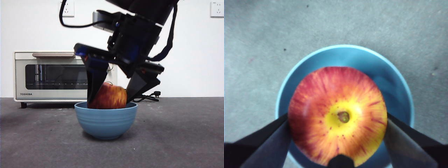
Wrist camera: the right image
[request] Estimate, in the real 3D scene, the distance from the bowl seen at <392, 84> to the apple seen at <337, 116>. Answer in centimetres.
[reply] 8.0 cm
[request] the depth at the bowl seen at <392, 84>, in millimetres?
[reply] 152 mm
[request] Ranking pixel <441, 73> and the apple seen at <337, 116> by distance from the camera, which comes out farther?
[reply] pixel <441, 73>
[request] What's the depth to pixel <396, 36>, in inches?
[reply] 8.1 in
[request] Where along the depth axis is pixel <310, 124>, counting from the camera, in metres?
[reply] 0.094 m
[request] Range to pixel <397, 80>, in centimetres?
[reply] 14.1 cm
